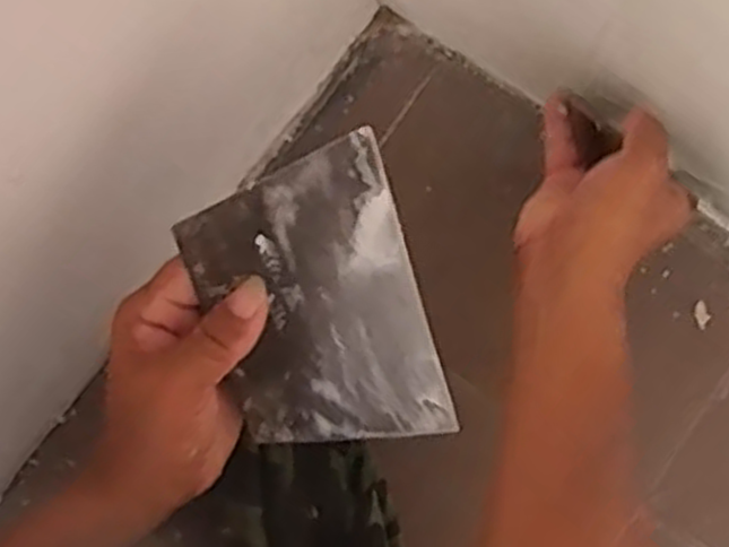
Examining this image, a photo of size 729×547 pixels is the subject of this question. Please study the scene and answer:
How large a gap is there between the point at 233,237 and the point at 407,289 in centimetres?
8.5

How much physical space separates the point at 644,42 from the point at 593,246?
0.417ft

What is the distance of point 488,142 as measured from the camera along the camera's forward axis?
65.0cm

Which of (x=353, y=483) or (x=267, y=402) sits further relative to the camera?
(x=353, y=483)

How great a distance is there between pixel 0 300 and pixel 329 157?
21.2 cm

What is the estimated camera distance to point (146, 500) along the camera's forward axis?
42.6 cm

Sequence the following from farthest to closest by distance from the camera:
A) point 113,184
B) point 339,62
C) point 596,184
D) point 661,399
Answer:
point 339,62 > point 661,399 > point 113,184 > point 596,184

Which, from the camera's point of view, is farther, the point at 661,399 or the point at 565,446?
the point at 661,399

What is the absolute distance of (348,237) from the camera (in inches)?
16.33

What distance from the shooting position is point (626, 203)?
0.460m

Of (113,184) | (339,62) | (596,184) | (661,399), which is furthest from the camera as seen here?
(339,62)

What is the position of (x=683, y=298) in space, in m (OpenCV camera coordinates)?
(0.223, 0.018, 0.616)

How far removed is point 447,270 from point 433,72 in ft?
0.491

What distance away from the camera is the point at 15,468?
0.603m

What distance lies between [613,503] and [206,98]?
336 millimetres

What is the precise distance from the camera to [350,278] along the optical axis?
0.422 meters

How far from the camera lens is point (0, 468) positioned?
590 millimetres

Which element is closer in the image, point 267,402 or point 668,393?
point 267,402

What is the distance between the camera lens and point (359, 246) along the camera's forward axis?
417 mm

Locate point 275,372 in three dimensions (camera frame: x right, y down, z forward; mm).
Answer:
(-44, 49, 443)

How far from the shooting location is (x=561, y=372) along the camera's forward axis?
437 mm

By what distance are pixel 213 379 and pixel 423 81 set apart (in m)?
0.334

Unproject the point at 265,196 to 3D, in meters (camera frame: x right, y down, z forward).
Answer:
(-0.046, -0.036, 0.413)
